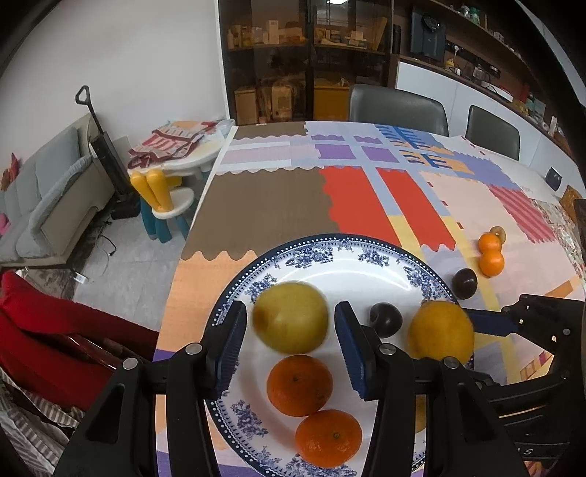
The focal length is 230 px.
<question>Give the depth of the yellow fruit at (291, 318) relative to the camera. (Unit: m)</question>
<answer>The yellow fruit at (291, 318) lies at roughly 0.106 m from the camera.</answer>
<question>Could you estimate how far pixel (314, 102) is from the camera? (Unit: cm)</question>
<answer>From the lens, pixel (314, 102) is about 98.7 cm away.</answer>
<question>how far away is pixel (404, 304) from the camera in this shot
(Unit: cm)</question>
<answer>The z-distance from the camera to pixel (404, 304) is 17.6 cm.</answer>
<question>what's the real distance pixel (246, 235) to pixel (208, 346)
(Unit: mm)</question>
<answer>The straight-line distance between pixel (246, 235) and pixel (208, 346) is 172 mm.</answer>
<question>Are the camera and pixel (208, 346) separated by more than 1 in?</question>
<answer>yep</answer>
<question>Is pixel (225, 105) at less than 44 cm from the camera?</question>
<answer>nope</answer>
